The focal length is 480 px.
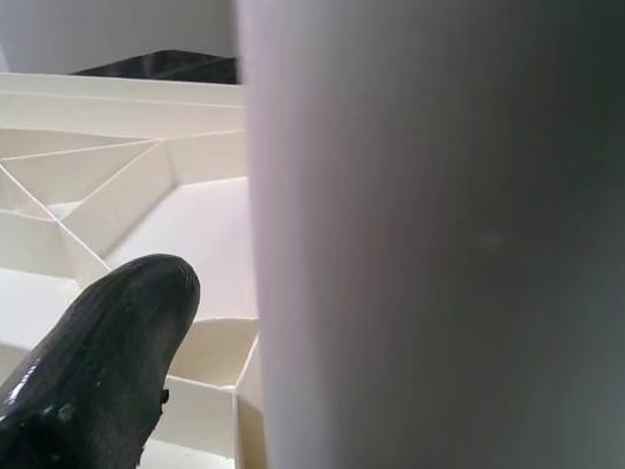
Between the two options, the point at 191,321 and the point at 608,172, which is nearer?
the point at 608,172

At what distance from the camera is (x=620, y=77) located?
63 mm

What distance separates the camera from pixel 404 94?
2.81 inches

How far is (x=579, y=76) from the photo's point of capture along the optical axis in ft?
0.206

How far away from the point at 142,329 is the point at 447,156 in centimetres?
5.2

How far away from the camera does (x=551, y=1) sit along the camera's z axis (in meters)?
0.062

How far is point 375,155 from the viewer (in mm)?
76

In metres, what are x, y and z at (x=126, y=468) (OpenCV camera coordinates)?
(-0.026, 0.032, 0.066)

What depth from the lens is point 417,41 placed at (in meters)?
0.069

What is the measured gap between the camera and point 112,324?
0.069 m

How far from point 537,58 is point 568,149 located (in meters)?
0.013

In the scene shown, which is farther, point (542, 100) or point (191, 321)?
point (191, 321)

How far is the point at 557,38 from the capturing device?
2.45 inches

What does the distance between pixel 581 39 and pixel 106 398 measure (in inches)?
3.02

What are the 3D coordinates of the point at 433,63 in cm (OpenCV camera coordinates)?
(1.7, -2.4, 6.8)
